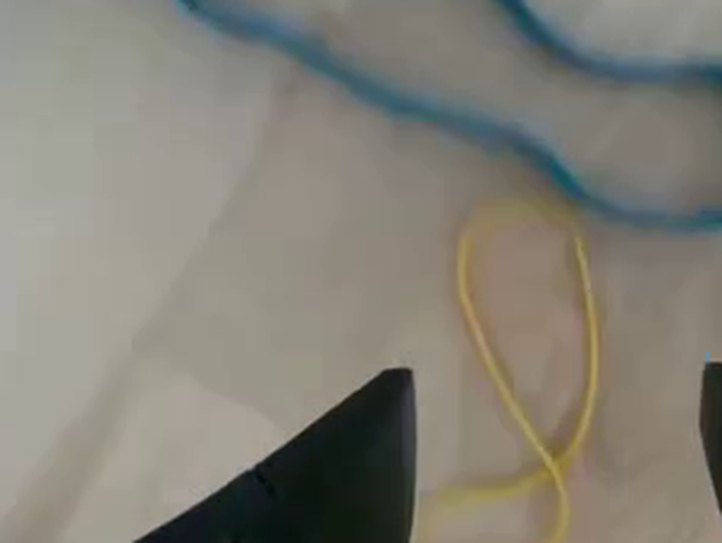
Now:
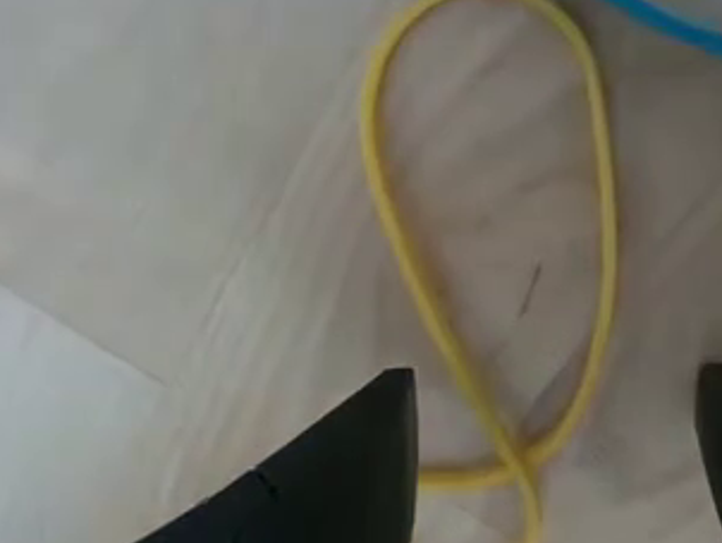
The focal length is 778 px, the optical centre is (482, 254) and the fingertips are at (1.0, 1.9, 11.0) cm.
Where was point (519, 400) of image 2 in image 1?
[549, 426]
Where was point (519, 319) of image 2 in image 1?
[546, 377]
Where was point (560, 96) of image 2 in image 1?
[561, 257]
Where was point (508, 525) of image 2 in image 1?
[545, 514]
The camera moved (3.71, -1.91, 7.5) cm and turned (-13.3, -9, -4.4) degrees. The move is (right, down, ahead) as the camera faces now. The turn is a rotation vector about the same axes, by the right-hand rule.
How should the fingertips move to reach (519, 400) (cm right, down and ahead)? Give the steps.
Match in image 1: (549, 426)
Lens distortion: small
Corrected for the turn = (549, 426) rotated by (13.3, 9, 4.4) degrees = (665, 254)
Disparity in x = 665 - 519 = 146 px
Pixels from centre = 665 - 482 = 183 px
Depth = (focal length * move right - pixels from centre * move ahead) / disparity = (778 * 3.71 - 183 * 7.5) / 146 = (2886.38 - 1372.5) / 146 = 1513.88 / 146 = 10.4 cm
Right of the camera = (x - centre x) * depth / focal length = (519 - 482) * 10.4 / 778 = 0.5 cm
Down from the camera = (y - centre y) * depth / focal length = (400 - 254) * 10.4 / 778 = 2.0 cm
From the fingertips = (right, down, depth) - fingertips = (0.5, 2.0, 10.4) - (1.0, 1.9, 11.0) = (-0.5, 0.1, -0.6) cm
Between the fingers? yes
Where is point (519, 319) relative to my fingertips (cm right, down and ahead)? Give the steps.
Match in image 1: (546, 377)
Lens distortion: small
Corrected for the turn = (546, 377) rotated by (13.3, 9, 4.4) degrees = (668, 205)
Disparity in x = 668 - 519 = 149 px
Pixels from centre = 668 - 482 = 186 px
Depth = (focal length * move right - pixels from centre * move ahead) / disparity = (778 * 3.71 - 186 * 7.5) / 149 = (2886.38 - 1395) / 149 = 1491.38 / 149 = 10.0 cm
Right of the camera = (x - centre x) * depth / focal length = (519 - 482) * 10.0 / 778 = 0.5 cm
Down from the camera = (y - centre y) * depth / focal length = (319 - 254) * 10.0 / 778 = 0.8 cm
From the fingertips = (right, down, depth) - fingertips = (0.5, 0.8, 10.0) - (1.0, 1.9, 11.0) = (-0.5, -1.1, -1.0) cm
Between the fingers? maybe
